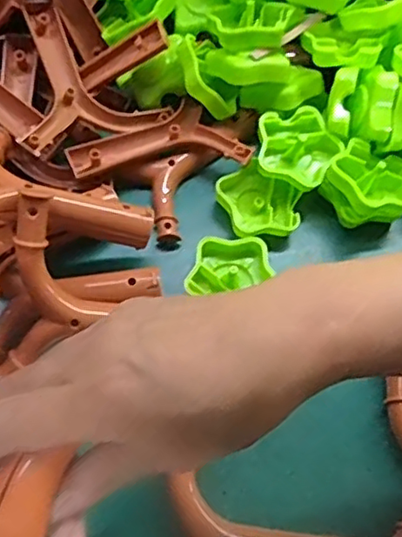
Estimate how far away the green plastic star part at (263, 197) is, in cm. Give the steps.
Endpoints: (215, 195), (301, 195)
Real span: about 6.9 cm
Apparent span = 301 - 215 = 86 px
Focal length: about 600 px
Depth = focal length * real span / apparent span = 600 * 6.9 / 86 = 48.1 cm
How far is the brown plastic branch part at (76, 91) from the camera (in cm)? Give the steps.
Endpoints: (40, 3), (40, 156)
Real span: about 12.7 cm
Apparent span = 156 - 3 = 153 px
Depth = focal length * real span / apparent span = 600 * 12.7 / 153 = 49.8 cm
